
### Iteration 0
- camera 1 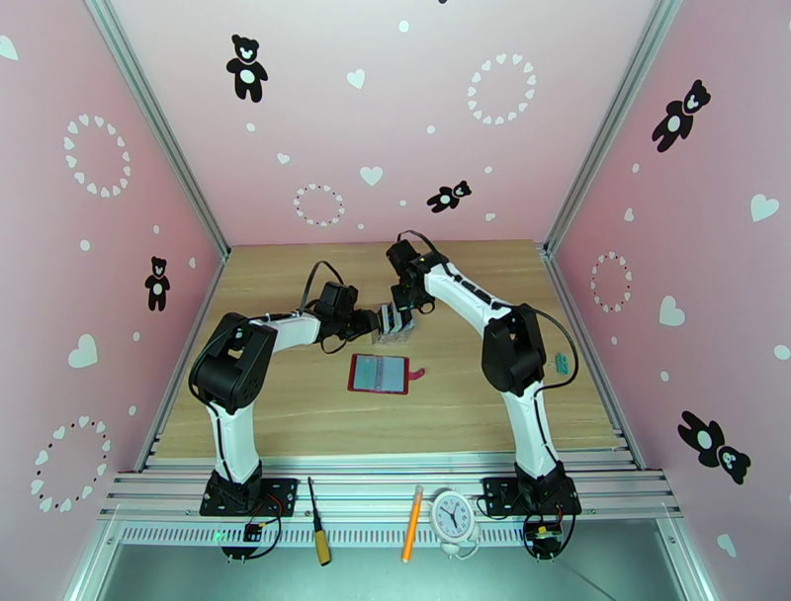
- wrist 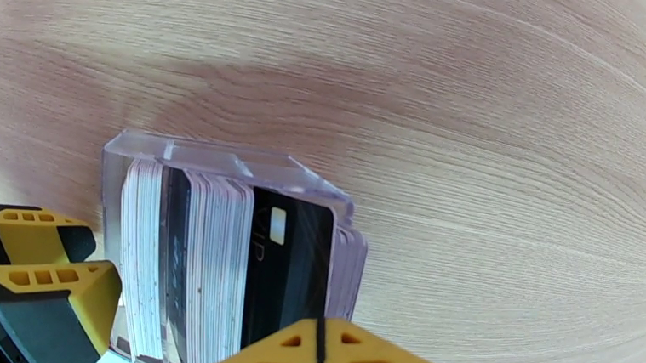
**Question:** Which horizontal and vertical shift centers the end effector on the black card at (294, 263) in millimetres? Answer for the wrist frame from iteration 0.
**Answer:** left: 9 mm and up: 10 mm


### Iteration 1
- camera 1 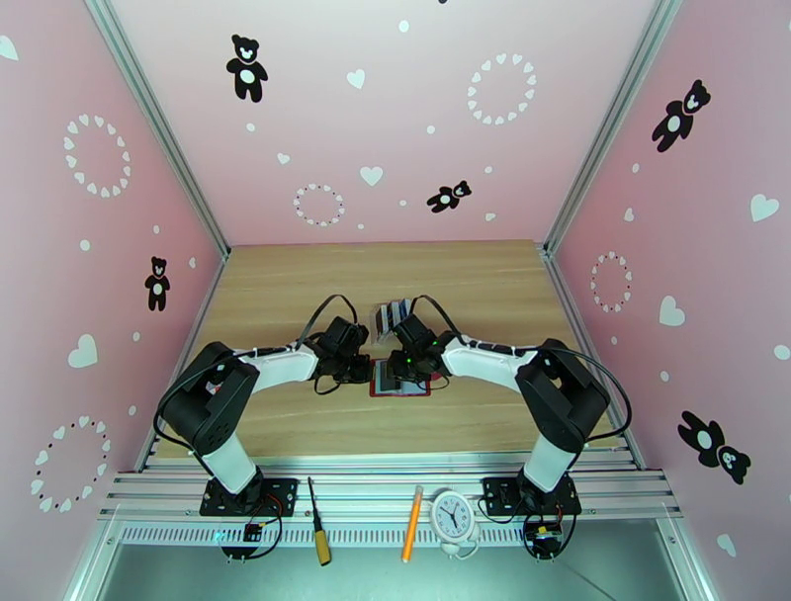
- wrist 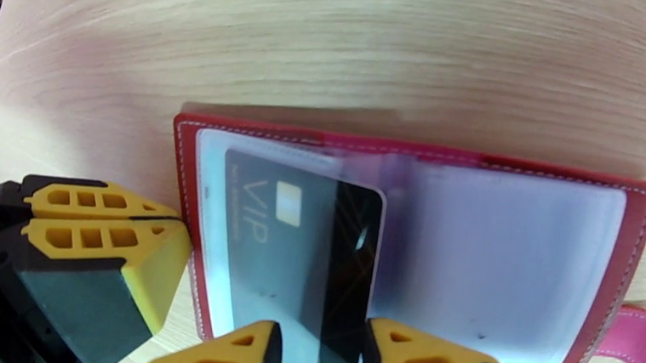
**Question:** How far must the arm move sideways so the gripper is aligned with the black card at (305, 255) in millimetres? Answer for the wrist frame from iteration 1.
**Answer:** left: 5 mm

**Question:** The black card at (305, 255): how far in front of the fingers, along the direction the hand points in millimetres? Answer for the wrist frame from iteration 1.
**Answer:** 12 mm

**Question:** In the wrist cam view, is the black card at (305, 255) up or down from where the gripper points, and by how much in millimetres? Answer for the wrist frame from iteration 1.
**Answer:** up: 20 mm

